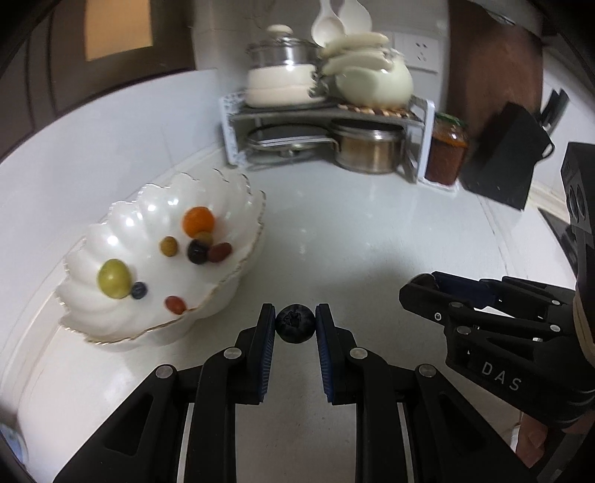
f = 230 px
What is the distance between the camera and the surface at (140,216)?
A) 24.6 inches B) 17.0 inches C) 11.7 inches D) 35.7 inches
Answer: C
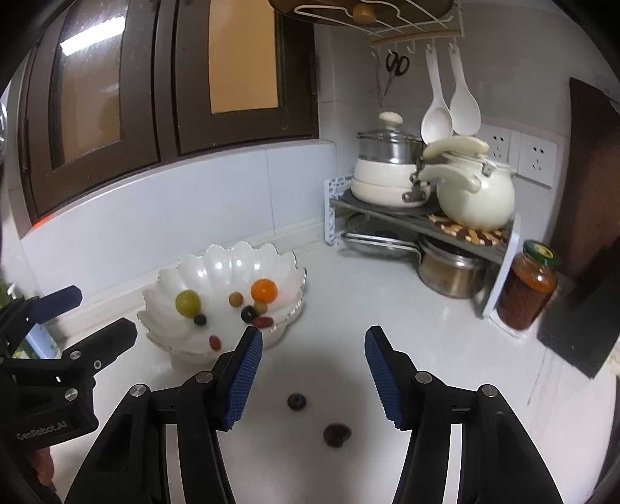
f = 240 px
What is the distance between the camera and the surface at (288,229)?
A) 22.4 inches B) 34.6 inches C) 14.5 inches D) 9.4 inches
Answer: A
